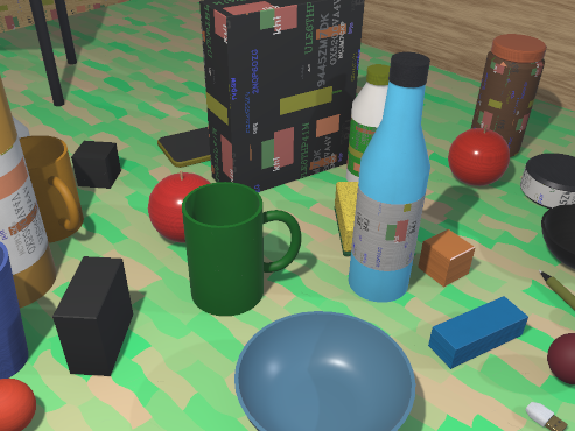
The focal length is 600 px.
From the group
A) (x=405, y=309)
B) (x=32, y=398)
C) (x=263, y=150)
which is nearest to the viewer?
(x=32, y=398)

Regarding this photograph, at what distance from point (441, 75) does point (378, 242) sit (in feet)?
1.93

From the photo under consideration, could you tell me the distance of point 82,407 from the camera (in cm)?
47.9

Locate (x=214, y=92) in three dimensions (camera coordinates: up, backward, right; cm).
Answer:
(13.6, -67.4, -8.1)

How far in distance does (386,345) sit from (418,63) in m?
0.22

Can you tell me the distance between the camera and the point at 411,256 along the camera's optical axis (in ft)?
1.85

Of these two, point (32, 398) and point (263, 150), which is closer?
point (32, 398)

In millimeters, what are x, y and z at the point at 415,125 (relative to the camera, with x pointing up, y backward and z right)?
(73, -490, 104)

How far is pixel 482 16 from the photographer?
0.97 meters

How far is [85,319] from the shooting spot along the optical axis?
18.29 inches

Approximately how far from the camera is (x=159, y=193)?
61.7 cm

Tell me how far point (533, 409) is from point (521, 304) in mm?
133

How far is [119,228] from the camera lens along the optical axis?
670 mm

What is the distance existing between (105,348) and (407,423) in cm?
24.9

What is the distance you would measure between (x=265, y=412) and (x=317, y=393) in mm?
50

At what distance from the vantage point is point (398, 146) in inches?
19.44

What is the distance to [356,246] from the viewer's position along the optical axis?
0.56 metres

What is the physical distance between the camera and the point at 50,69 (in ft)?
2.89

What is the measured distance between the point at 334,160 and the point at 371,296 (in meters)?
0.25

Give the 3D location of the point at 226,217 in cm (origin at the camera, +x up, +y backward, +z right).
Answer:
(-0.2, -58.0, -5.8)

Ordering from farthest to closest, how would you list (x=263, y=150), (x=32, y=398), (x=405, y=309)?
(x=263, y=150) > (x=405, y=309) > (x=32, y=398)
